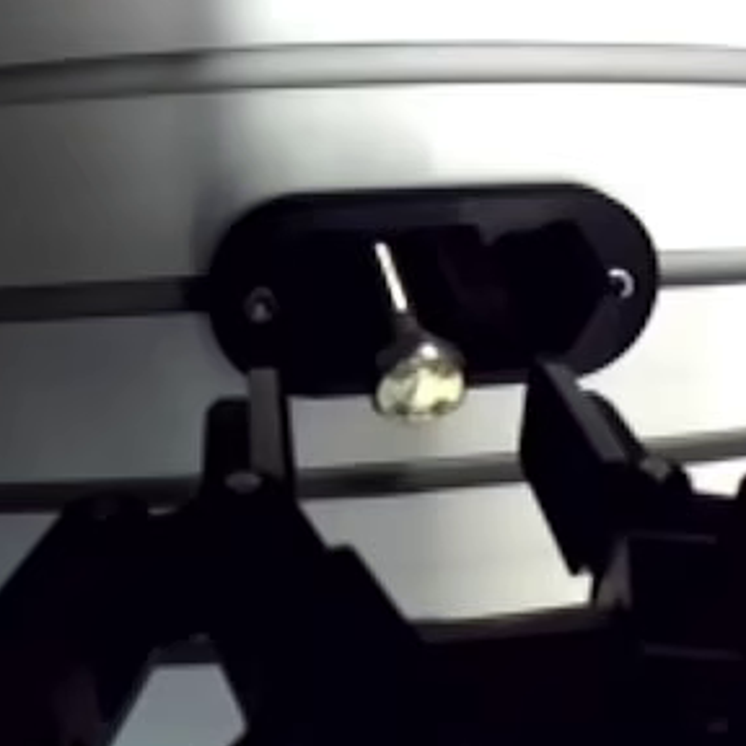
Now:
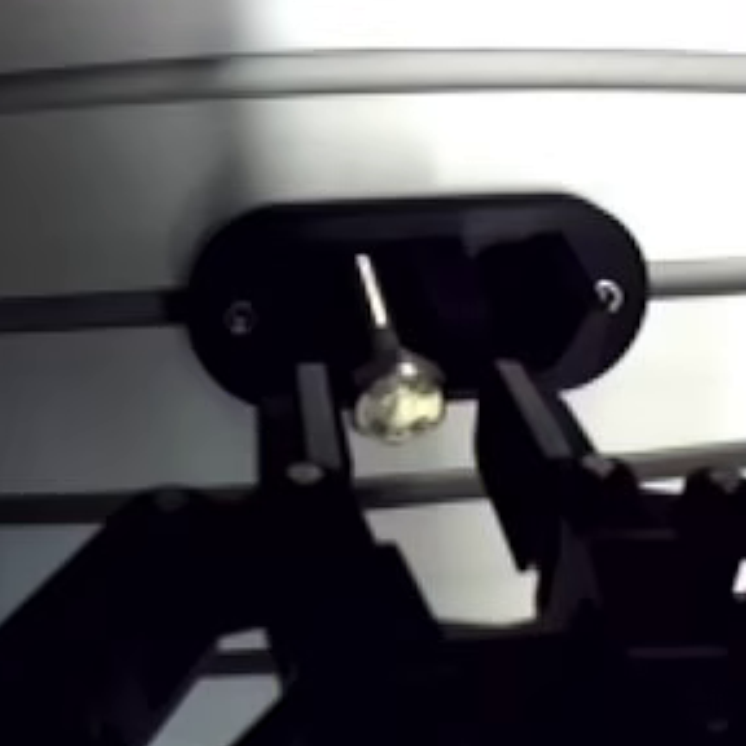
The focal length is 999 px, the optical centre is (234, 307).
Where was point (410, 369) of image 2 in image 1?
[431, 352]
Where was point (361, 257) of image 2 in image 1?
[380, 246]
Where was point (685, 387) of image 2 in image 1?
[693, 374]
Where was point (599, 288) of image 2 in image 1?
[611, 277]
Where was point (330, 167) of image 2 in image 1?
[345, 157]
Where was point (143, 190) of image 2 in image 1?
[165, 179]
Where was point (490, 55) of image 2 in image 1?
[504, 49]
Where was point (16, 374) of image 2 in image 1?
[38, 361]
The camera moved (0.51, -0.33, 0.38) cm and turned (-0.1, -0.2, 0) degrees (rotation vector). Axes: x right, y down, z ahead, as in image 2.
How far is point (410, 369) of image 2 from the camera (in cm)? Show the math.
In image 1: (431, 352)
Lens distortion: small
With the camera's turn undone = (431, 352) rotated by (0.1, 0.2, 0) degrees = (435, 350)
Parallax in x = 435 - 410 = 25 px
Pixels from centre = 435 - 234 = 201 px
Depth = (focal length * move right - pixels from centre * move ahead) / parallax = (999 * 0.51 - 201 * 0.38) / 25 = (509.49 - 76.38) / 25 = 433.11 / 25 = 17.3 cm
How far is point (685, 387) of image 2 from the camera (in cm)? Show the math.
In image 1: (693, 374)
Lens distortion: too large to triangulate
Estimated depth ~ 23.0 cm
